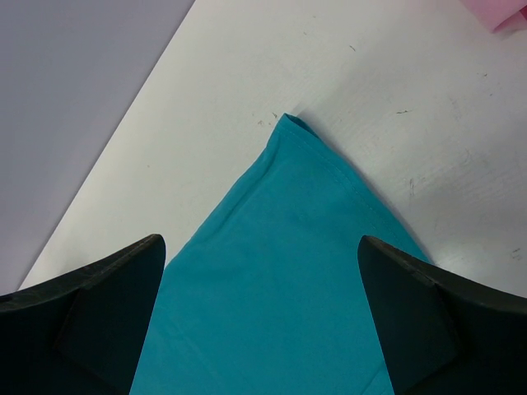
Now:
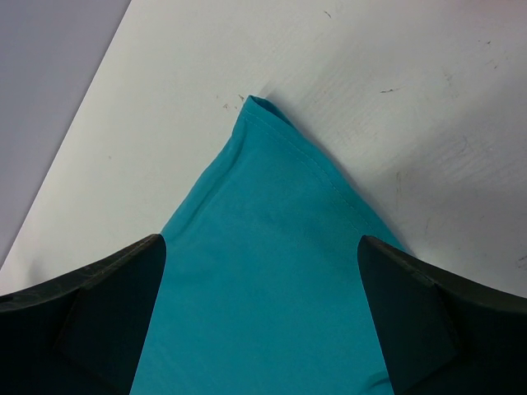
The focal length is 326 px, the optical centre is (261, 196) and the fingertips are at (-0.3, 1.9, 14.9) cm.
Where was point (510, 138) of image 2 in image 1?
[504, 151]
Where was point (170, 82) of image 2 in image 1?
[209, 100]
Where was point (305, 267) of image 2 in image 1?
[329, 261]
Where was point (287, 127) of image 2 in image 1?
[316, 140]
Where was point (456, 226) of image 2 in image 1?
[461, 224]
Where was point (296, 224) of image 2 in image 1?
[321, 224]
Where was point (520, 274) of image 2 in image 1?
[514, 264]
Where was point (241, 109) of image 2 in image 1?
[276, 124]
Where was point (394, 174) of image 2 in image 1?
[407, 181]
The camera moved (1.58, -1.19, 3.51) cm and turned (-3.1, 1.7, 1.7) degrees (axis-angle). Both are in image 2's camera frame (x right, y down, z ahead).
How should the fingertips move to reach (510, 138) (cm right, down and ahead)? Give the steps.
Same point in image 1: (504, 151)
Lens distortion: small
Without the rotation = (504, 151) rotated by (3.1, -1.7, -1.7) degrees = (490, 127)
Disparity in x = 490 - 510 = -20 px
Pixels from centre = 490 - 261 = 229 px
Depth = (focal length × move right - pixels from centre × move ahead) / disparity = (326 × 1.58 - 229 × 3.51) / (-20) = (515.08 - 803.79) / (-20) = -288.71 / (-20) = 14.4 cm
Right of the camera ≈ 11.2 cm
Down from the camera ≈ -2.6 cm
From the fingertips = (right, down, depth) - fingertips = (11.2, -2.6, 14.4) - (-0.3, 1.9, 14.9) = (11.5, -4.5, -0.5) cm
Between the fingers? no
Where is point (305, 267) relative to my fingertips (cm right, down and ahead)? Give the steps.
Same point in image 1: (329, 261)
Lens distortion: small
Without the rotation = (329, 261) rotated by (3.1, -1.7, -1.7) degrees = (320, 241)
Disparity in y = 241 - 267 = -26 px
Pixels from centre = 241 - 196 = 45 px
Depth = (focal length × move down - pixels from centre × move ahead) / disparity = (326 × (-1.19) - 45 × 3.51) / (-26) = (-387.94 - 157.95) / (-26) = -545.89 / (-26) = 21.0 cm
Right of the camera = (x - centre x) × depth / focal length = (305 - 261) × 21.0 / 326 = 2.8 cm
Down from the camera = (y - centre y) × depth / focal length = (267 - 196) × 21.0 / 326 = 4.6 cm
From the fingertips = (right, down, depth) - fingertips = (2.8, 4.6, 21.0) - (-0.3, 1.9, 14.9) = (3.1, 2.7, 6.1) cm
Between the fingers? no
